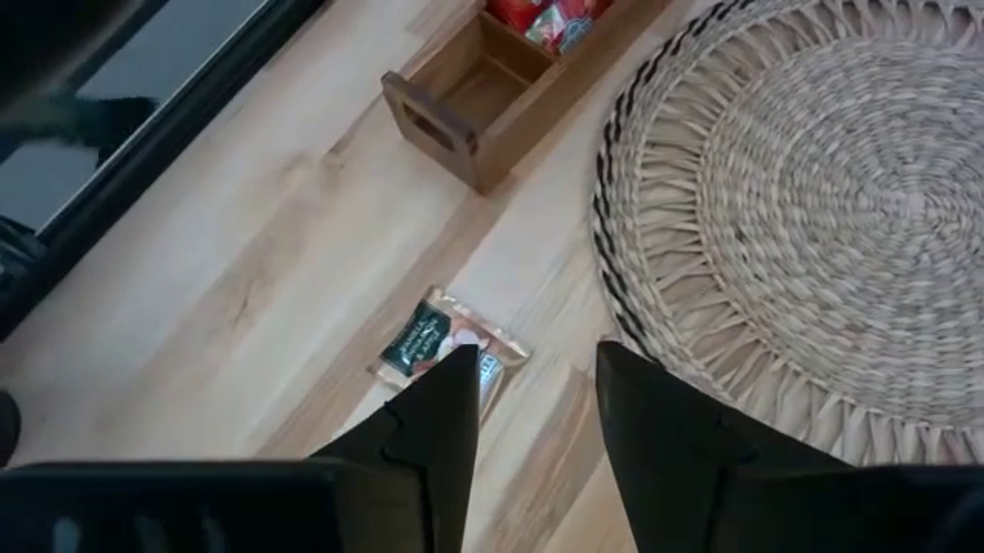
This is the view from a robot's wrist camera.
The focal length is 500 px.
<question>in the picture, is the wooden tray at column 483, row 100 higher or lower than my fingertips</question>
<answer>higher</answer>
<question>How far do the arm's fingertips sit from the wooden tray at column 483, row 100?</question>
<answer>26.9 centimeters</answer>
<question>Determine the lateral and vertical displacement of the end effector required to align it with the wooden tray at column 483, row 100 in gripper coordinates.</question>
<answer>1.9 centimeters left, 5.6 centimeters up</answer>
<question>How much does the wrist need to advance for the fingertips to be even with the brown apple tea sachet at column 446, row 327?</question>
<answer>17.4 centimeters</answer>
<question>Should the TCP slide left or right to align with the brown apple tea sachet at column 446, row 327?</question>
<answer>left</answer>
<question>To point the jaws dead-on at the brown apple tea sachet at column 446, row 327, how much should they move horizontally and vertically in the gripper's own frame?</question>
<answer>4.0 centimeters left, 7.2 centimeters down</answer>
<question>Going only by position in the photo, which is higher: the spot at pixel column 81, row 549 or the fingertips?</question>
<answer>the fingertips</answer>
